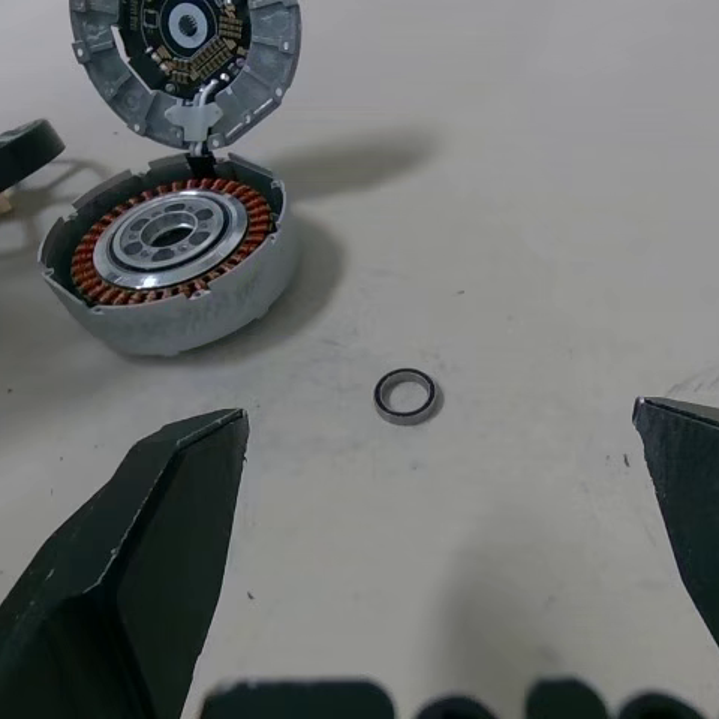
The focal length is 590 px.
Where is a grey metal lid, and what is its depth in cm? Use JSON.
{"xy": [216, 60], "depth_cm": 23.0}
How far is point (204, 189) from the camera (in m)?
0.236
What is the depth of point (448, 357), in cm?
19.7
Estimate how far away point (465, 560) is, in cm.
15.4
